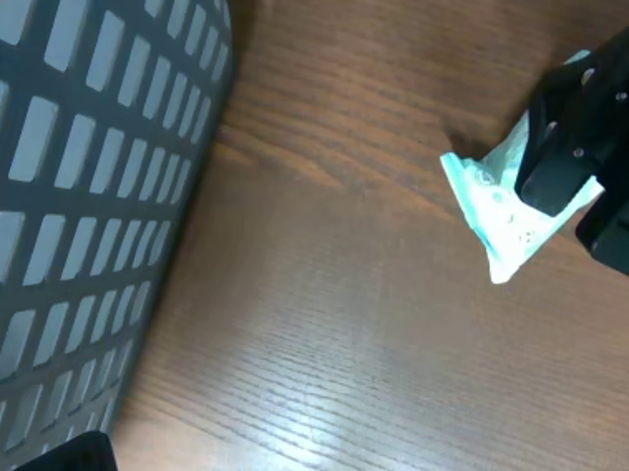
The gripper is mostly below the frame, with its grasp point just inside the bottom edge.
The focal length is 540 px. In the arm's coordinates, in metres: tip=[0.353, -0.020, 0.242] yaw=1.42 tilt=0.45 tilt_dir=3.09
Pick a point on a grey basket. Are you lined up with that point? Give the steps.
Grey basket: pixel (30, 83)
Going straight down, the gripper lands at: (387, 323)
Offset right in the image ≈ -0.103 m
Offset up in the image ≈ 0.088 m
Image right, in the arm's axes = (cos(yaw), sin(yaw)) = (cos(1.42), sin(1.42)) = (0.150, 0.989)
Image up, in the arm's axes = (-sin(yaw), cos(yaw)) = (-0.989, 0.150)
Move = offset right · image right + offset up · image up = -0.103 · (0.150, 0.989) + 0.088 · (-0.989, 0.150) = (-0.102, -0.089) m
New position = tip + move = (0.353, -0.020) + (-0.102, -0.089) = (0.251, -0.109) m
Distance to move = √((-0.102)² + (-0.089)²) = 0.135 m
Lined up (within 0.02 m)? 0.135 ≥ 0.02, so no
